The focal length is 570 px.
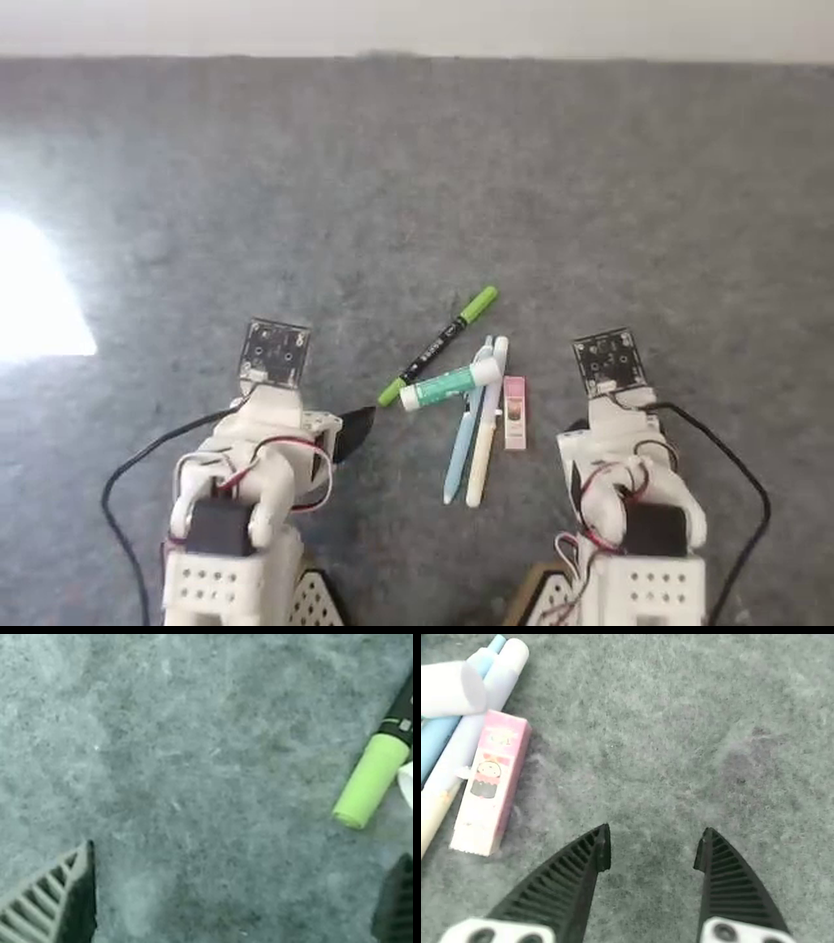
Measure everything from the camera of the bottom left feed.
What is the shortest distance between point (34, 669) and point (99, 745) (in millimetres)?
28

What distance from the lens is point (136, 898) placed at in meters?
0.149

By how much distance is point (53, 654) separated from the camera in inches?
6.07

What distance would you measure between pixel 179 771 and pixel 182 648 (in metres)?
0.034

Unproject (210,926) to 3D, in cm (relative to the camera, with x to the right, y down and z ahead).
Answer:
(0.1, 3.6, 15.0)

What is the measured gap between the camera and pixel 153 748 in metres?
0.153

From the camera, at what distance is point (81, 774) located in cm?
15.1

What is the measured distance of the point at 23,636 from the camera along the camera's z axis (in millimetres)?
154

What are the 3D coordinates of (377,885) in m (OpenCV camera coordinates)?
(0.044, 0.025, 0.154)

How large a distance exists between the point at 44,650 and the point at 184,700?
0.041 meters

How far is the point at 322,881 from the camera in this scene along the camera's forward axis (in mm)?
153

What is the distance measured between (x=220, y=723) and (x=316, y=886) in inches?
1.96

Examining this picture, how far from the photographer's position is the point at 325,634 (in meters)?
0.161

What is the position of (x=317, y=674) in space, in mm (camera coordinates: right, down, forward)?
(30, -31, 159)

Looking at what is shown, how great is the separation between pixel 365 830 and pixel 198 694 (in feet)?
0.187

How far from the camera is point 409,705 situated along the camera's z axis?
153 mm

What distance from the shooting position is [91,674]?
15.4 centimetres
